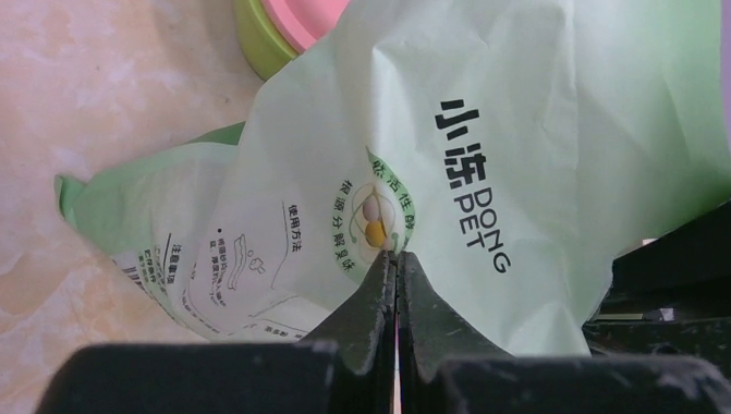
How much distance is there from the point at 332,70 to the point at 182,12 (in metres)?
0.270

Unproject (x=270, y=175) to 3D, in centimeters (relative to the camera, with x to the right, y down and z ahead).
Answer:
(-3.4, -1.1, 17.6)

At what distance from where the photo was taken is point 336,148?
0.501 ft

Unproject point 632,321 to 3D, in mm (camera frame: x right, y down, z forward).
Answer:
(94, 41, 159)

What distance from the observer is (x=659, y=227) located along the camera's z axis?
0.145 metres

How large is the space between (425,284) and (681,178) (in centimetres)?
8.7

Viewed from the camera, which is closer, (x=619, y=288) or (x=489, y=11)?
(x=489, y=11)

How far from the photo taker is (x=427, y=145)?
14.4cm

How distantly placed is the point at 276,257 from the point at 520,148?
0.324ft

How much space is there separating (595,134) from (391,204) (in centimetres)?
6.4

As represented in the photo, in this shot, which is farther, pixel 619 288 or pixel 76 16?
pixel 76 16

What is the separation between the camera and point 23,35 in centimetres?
30.2

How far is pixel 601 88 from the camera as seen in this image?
0.128 metres

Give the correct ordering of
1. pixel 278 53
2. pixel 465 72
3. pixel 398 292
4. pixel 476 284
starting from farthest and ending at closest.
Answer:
1. pixel 278 53
2. pixel 476 284
3. pixel 465 72
4. pixel 398 292

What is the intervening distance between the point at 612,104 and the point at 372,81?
0.228ft

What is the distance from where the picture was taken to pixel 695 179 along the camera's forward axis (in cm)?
13.2

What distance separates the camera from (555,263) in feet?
0.520

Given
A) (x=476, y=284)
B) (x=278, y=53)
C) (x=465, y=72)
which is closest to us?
(x=465, y=72)

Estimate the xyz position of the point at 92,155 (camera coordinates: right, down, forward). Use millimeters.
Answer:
(-171, -33, 305)

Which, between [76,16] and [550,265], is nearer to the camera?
[550,265]

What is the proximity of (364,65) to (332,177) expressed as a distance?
3.8 centimetres

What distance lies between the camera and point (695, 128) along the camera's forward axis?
126 mm

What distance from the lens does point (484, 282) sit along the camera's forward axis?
0.159 metres
